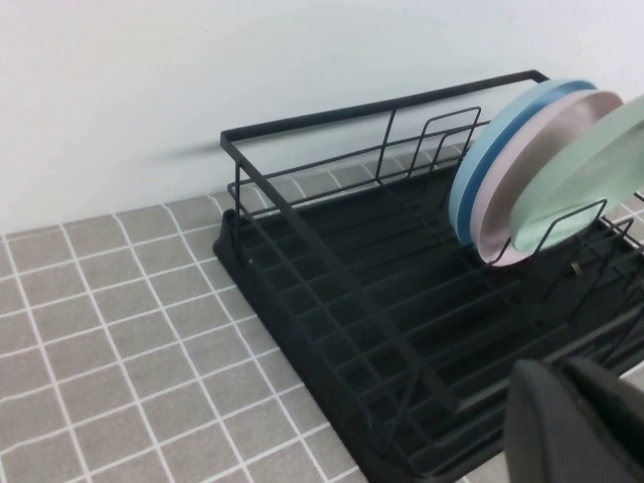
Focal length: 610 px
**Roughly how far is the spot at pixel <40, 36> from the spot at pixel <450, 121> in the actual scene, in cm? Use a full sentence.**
The distance separating the spot at pixel <40, 36> and the spot at pixel <450, 121> is roughly 46.0 centimeters.

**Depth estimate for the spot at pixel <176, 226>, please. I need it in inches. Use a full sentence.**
The camera sees the spot at pixel <176, 226> at a depth of 23.2 inches.

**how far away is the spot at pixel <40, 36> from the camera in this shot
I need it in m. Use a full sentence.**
From the viewpoint of this photo, the spot at pixel <40, 36> is 0.437 meters away.

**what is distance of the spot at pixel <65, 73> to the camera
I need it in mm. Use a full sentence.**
The spot at pixel <65, 73> has a depth from the camera of 464 millimeters.

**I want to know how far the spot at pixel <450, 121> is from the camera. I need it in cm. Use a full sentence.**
Measured from the camera, the spot at pixel <450, 121> is 72.9 centimeters away.

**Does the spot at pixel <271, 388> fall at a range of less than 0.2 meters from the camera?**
no

